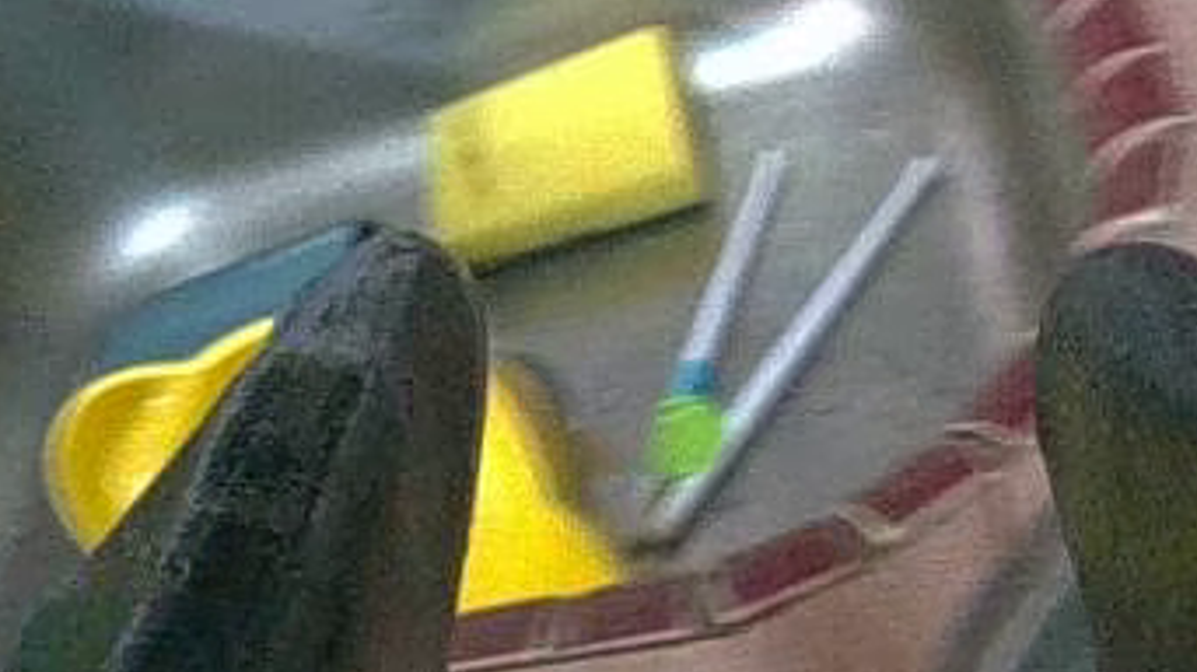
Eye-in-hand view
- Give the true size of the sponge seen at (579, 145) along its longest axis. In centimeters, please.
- about 9.4 cm
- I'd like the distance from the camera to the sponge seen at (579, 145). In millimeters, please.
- about 478 mm
